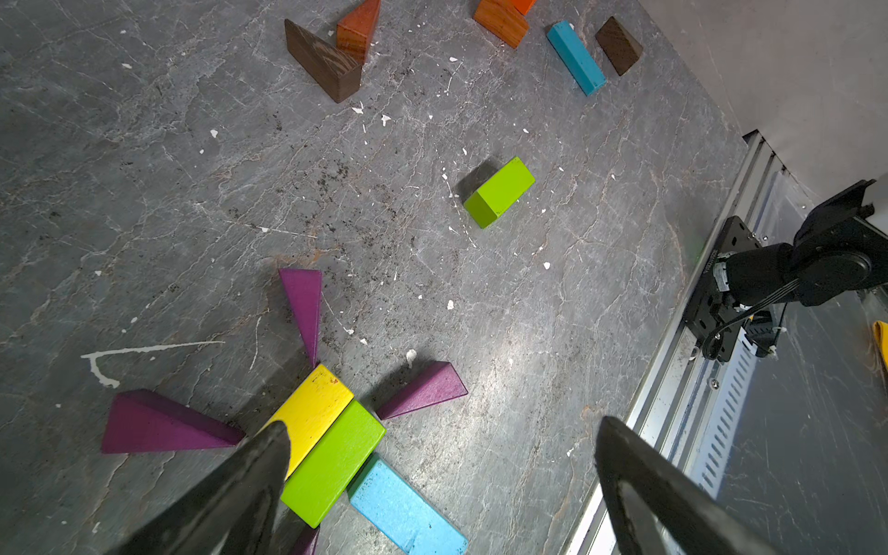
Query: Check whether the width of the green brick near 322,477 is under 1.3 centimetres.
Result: no
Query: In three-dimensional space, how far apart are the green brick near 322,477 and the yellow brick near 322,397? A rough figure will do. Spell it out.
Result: four centimetres
